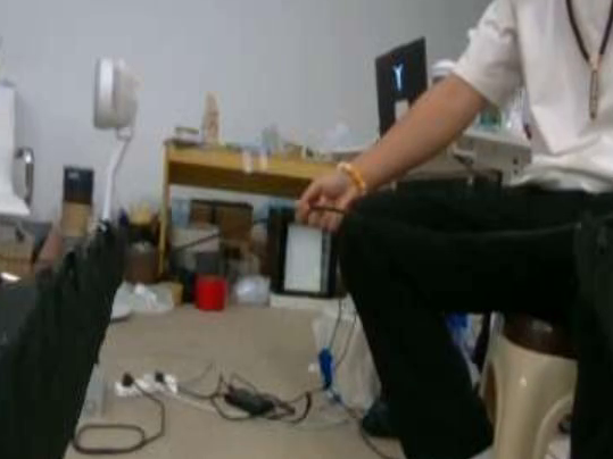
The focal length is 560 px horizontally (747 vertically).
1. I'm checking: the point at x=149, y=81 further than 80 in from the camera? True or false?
True.
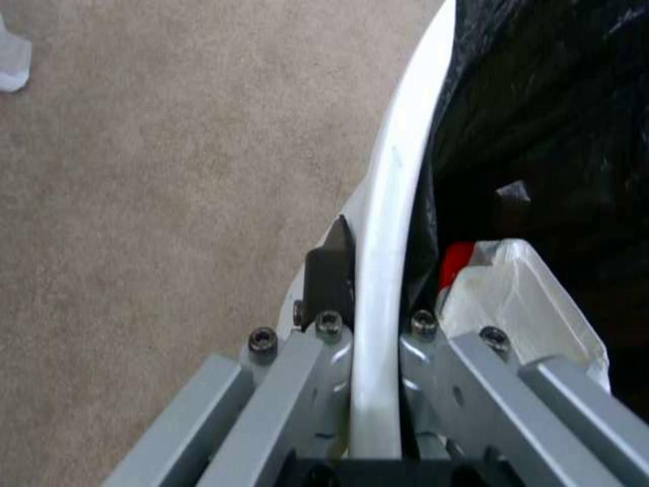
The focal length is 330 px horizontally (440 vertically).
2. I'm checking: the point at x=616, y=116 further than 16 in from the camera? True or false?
False.
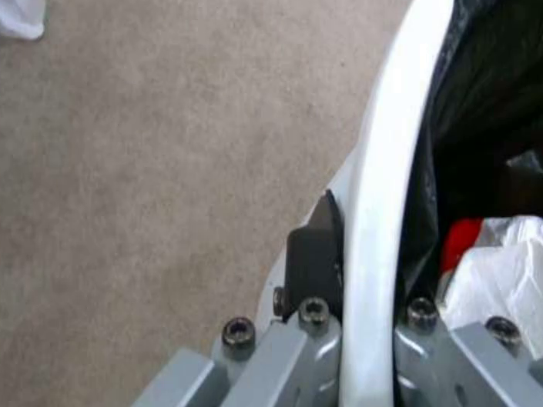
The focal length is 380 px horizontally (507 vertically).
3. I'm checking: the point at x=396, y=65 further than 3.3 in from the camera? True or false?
True.
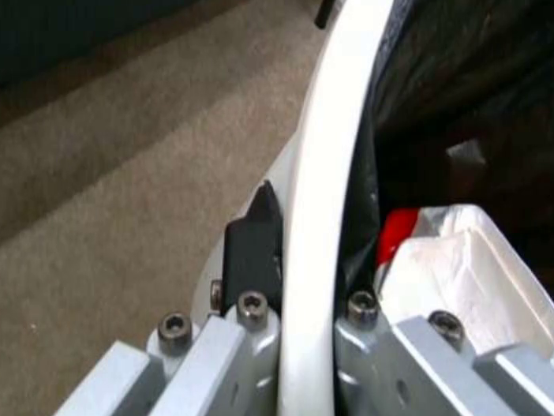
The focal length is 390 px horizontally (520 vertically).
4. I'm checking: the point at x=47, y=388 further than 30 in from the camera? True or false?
False.
